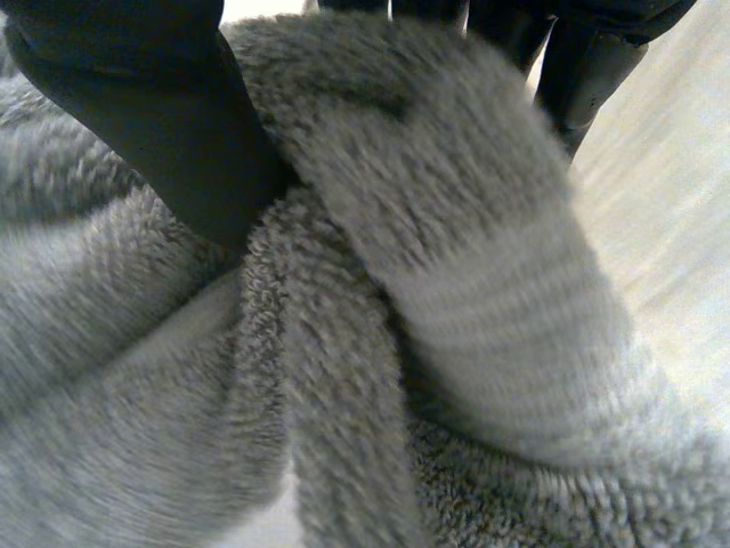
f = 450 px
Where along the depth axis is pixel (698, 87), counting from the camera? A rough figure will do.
I'd say 45 centimeters.
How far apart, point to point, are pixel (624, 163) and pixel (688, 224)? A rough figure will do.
Around 9 centimeters, point to point.
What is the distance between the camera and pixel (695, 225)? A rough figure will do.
Around 44 centimeters.
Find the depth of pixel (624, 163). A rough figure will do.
48 centimeters from the camera.
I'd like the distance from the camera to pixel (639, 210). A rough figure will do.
That's 47 centimeters.
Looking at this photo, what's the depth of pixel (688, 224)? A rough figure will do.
I'd estimate 45 centimeters.
